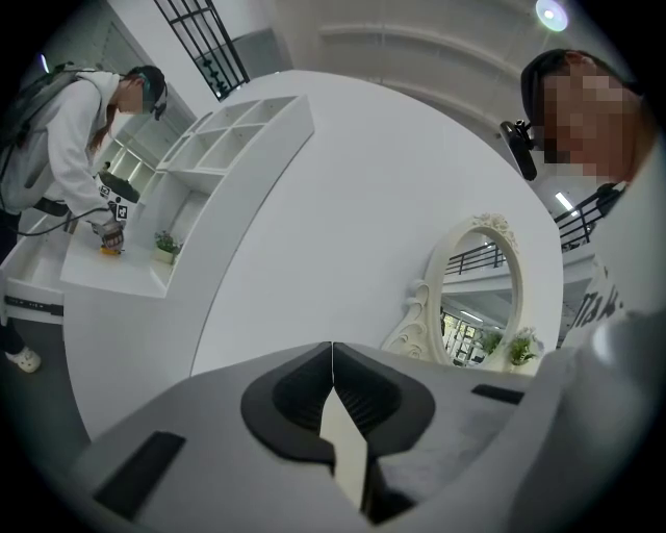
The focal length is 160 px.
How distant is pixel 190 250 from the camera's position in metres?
0.458

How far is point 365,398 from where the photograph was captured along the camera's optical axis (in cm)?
7.3

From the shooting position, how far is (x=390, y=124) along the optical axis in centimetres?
77.2

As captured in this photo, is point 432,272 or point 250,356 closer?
point 432,272

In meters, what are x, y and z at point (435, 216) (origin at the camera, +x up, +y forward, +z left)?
(0.213, 0.596, -0.450)

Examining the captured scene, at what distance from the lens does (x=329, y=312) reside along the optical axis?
1.851ft

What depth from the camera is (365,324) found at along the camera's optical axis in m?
0.537

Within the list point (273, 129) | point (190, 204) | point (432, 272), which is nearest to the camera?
point (432, 272)

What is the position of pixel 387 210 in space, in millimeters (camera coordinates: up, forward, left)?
(231, 629, -236)

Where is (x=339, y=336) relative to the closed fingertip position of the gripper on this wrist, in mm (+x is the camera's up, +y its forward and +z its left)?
(-207, 428, -20)

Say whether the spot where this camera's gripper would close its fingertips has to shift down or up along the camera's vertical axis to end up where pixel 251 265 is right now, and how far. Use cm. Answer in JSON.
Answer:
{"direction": "up", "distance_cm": 4.9}

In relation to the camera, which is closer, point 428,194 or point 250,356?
point 250,356

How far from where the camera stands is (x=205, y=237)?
501 mm

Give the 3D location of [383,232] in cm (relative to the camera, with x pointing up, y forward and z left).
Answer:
(13.0, 60.9, -20.7)

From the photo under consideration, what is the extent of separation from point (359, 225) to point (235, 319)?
665mm

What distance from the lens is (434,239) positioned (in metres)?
0.572

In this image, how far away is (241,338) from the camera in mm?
581

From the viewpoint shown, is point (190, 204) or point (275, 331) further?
point (190, 204)

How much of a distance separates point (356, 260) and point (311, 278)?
0.185m

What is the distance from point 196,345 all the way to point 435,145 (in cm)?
170.2

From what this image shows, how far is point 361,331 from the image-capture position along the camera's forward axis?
53.3 centimetres

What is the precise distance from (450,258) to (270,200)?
2.739ft

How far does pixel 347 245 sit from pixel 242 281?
1.565ft

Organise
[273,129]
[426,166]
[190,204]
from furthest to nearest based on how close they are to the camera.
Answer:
[190,204], [426,166], [273,129]

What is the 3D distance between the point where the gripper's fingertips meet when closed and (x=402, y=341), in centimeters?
43.5

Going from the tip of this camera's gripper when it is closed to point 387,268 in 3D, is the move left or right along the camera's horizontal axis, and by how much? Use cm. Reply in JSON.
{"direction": "right", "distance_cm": 20.2}

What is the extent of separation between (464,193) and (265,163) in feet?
3.192
